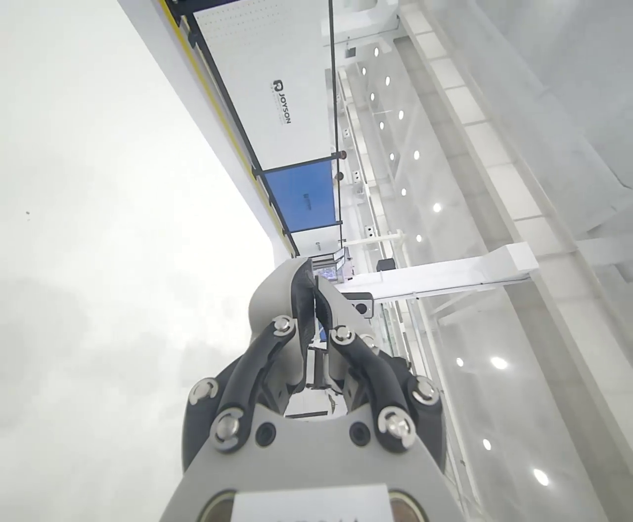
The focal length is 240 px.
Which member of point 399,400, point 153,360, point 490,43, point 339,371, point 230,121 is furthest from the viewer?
point 490,43

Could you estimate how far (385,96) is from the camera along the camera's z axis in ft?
17.172

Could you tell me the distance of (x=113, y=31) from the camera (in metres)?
0.232

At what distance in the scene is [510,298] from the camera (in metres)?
3.382

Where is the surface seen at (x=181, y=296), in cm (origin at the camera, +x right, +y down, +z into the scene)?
(-17.5, 2.8, 29.9)

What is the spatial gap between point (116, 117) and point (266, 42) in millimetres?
1870

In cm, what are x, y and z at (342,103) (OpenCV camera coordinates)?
(82.5, -466.3, 603.0)

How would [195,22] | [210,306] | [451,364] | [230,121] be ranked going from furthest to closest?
[451,364] > [230,121] > [195,22] > [210,306]

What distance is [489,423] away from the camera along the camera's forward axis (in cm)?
379.3

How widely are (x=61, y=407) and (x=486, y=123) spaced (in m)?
4.819

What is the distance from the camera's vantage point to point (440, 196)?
4350mm

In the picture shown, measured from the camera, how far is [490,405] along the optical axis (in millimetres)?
3763

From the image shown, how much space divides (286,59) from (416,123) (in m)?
4.084

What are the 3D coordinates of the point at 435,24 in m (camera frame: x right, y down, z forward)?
(2.118, -4.298, 3.667)

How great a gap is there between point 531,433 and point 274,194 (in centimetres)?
488.7

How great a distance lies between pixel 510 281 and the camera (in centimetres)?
312.1

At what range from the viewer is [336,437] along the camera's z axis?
61 mm

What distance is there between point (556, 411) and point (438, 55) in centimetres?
556.8

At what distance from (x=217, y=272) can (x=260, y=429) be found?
37.6 cm

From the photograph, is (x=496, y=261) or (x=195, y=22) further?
(x=496, y=261)

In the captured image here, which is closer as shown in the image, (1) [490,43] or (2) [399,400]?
(2) [399,400]

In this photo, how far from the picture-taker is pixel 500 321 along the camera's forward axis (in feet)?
11.522

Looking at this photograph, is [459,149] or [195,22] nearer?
[195,22]
